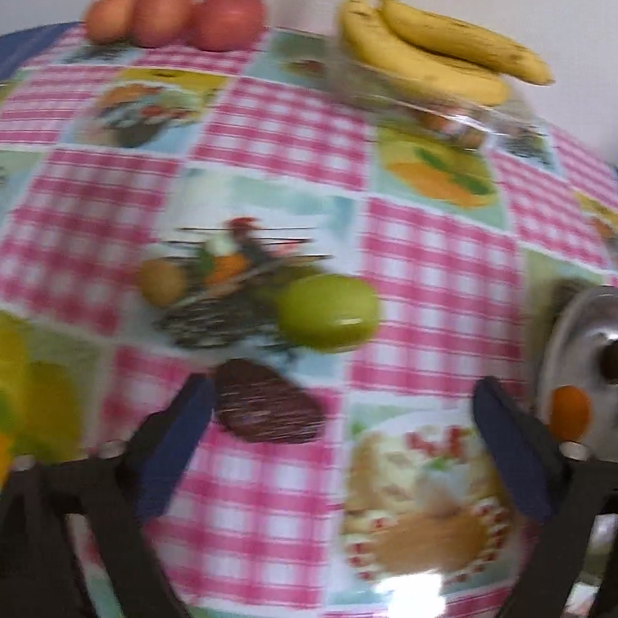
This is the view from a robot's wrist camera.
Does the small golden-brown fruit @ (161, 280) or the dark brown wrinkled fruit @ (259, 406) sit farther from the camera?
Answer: the small golden-brown fruit
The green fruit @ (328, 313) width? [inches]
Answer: about 1.9 inches
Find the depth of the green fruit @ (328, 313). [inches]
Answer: about 6.2 inches
